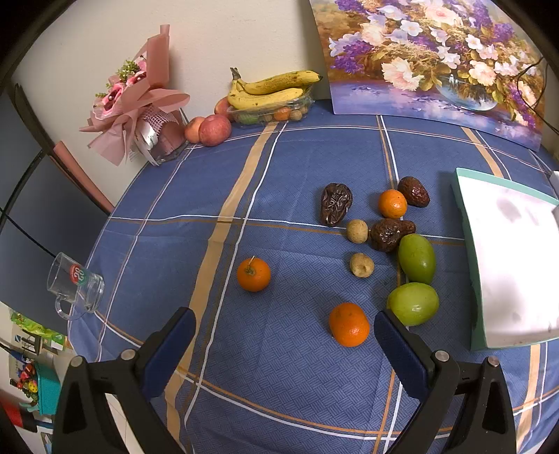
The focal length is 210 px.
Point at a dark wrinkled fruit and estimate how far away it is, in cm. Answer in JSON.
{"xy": [336, 199], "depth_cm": 23.6}
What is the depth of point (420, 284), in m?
0.159
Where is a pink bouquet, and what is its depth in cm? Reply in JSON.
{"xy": [136, 101], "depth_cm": 27.1}
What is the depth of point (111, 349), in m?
0.228
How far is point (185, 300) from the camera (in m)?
0.243
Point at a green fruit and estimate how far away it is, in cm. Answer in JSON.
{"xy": [414, 301], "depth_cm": 14.9}
